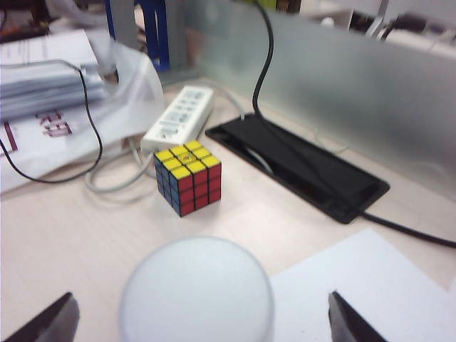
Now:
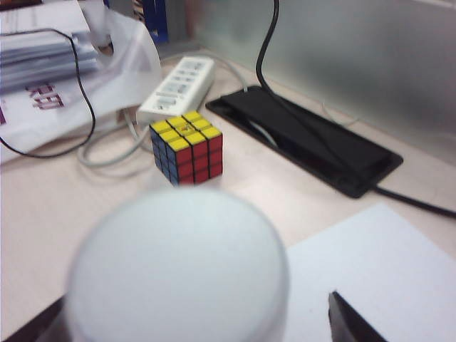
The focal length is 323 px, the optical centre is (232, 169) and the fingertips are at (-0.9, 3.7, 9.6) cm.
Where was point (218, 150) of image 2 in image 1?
[217, 178]
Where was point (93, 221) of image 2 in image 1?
[100, 244]
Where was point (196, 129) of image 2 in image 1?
[197, 158]
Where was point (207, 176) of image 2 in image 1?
[207, 201]
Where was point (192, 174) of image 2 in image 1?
[192, 200]
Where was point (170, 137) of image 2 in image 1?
[173, 166]
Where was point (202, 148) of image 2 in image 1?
[203, 176]
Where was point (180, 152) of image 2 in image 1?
[182, 180]
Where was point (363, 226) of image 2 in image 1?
[351, 250]
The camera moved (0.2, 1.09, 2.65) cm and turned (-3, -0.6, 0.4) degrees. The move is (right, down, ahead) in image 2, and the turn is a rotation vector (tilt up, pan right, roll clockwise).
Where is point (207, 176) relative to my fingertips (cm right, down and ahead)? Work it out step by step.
In image 1: (207, 201)
Lens distortion: small
Without the rotation = (207, 201) rotated by (3, 0.6, -0.4) degrees = (211, 184)
Shift in y = 184 - 176 = 8 px, too small to triangulate
Depth by eye ≈ 36.2 cm
Right of the camera = (x - centre x) * depth / focal length = (207 - 232) * 36.2 / 323 = -2.8 cm
Down from the camera = (y - centre y) * depth / focal length = (176 - 169) * 36.2 / 323 = 0.8 cm
Offset = (right, down, depth) - fingertips = (-2.8, 0.8, 36.2) - (-0.9, 3.7, 9.6) = (-1.9, -2.9, 26.6) cm
Would closing now pinch that exact spot? no
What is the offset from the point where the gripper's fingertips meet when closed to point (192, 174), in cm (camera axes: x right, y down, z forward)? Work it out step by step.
In image 1: (192, 200)
Lens distortion: small
Without the rotation = (192, 200) rotated by (3, 0.6, -0.4) degrees = (196, 183)
Shift in y = 183 - 174 = 9 px, too small to triangulate
Depth by eye ≈ 34.6 cm
Right of the camera = (x - centre x) * depth / focal length = (192 - 232) * 34.6 / 323 = -4.3 cm
Down from the camera = (y - centre y) * depth / focal length = (174 - 169) * 34.6 / 323 = 0.5 cm
Offset = (right, down, depth) - fingertips = (-4.3, 0.5, 34.6) - (-0.9, 3.7, 9.6) = (-3.4, -3.2, 25.0) cm
Would closing now pinch that exact spot? no
